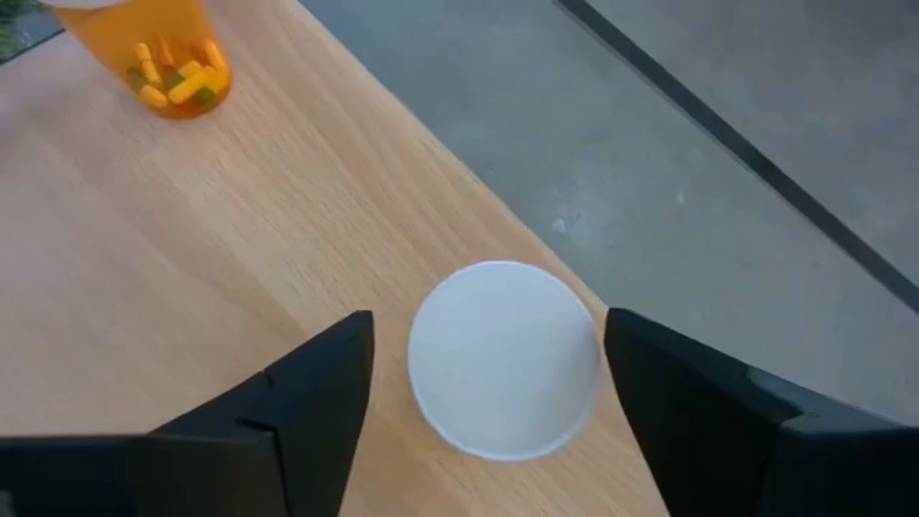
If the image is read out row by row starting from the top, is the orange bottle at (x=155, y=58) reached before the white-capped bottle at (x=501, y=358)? yes
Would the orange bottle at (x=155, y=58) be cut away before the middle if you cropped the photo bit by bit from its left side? yes
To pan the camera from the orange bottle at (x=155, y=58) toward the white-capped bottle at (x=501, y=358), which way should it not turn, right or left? left
